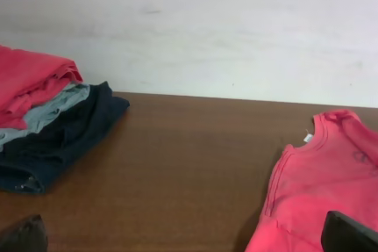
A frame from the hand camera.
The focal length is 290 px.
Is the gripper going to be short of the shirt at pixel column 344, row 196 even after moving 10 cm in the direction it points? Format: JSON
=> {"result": true}
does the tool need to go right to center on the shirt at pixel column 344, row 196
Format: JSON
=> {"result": true}
